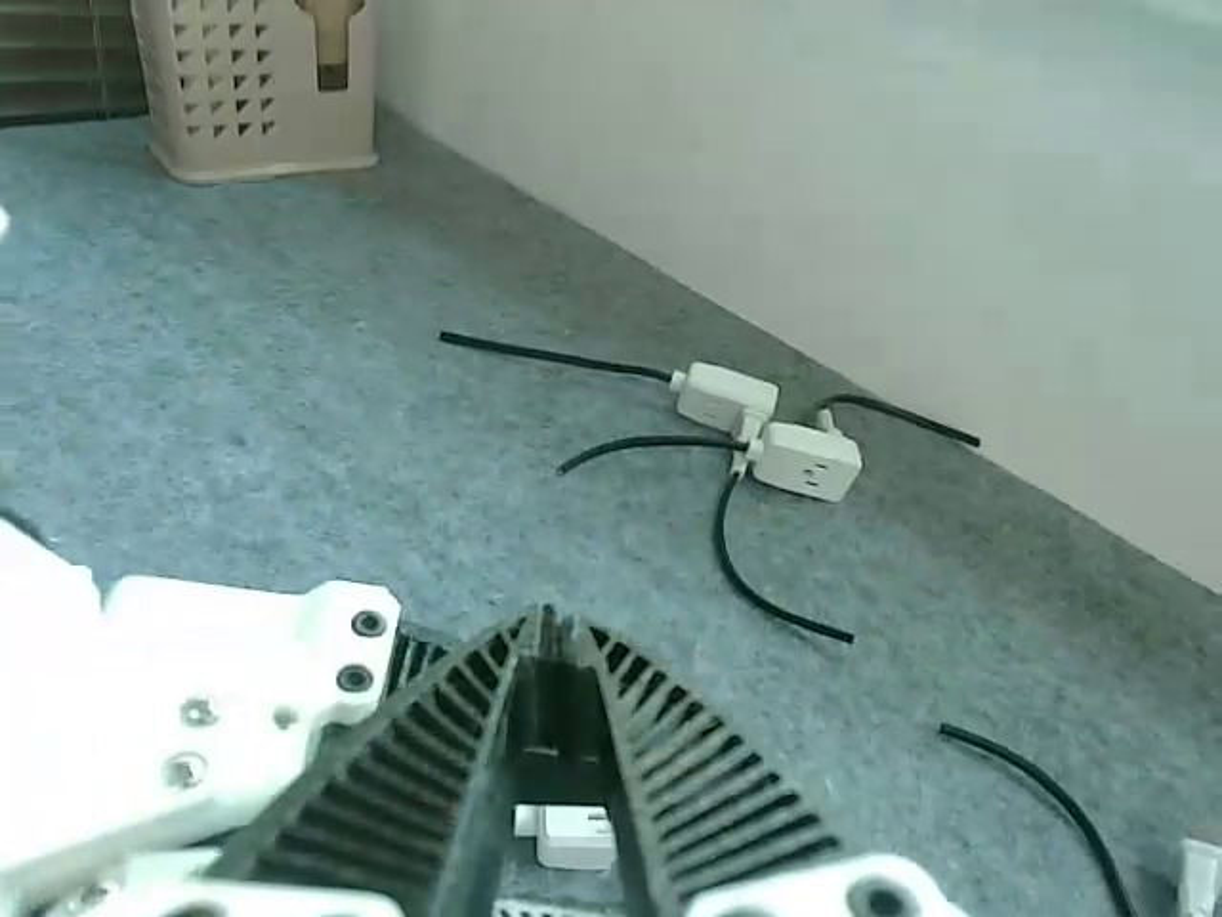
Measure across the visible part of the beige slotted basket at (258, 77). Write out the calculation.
Actual span ≈ 15.5 cm
Opposite edges: (147, 92), (372, 88)
Span in the image = √((372 − 147)² + (92 − 88)²) = 225 px
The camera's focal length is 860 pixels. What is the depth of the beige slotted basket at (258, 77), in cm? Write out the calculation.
Distance from the camera = focal length × actual span ÷ span in the image = 860 × 15.5 ÷ 225 = 59.2 cm
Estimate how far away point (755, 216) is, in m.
0.585
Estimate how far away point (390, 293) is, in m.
0.535
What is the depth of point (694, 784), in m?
0.091
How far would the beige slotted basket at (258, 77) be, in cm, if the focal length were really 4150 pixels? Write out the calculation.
Distance from the camera = focal length × actual span ÷ span in the image = 4150 × 15.5 ÷ 225 = 285.9 cm
